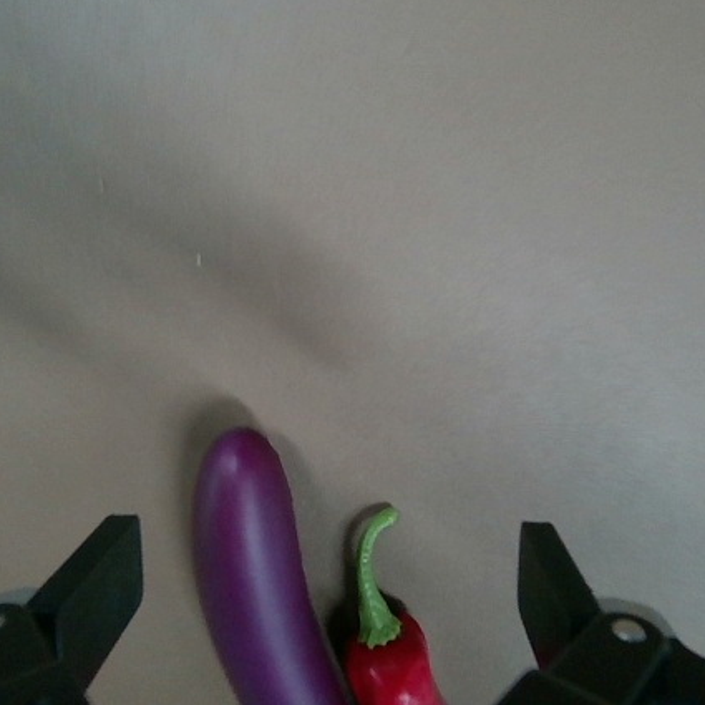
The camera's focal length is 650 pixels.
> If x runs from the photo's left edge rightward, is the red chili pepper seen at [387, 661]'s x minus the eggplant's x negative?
no
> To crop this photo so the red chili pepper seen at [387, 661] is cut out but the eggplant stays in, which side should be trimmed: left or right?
right
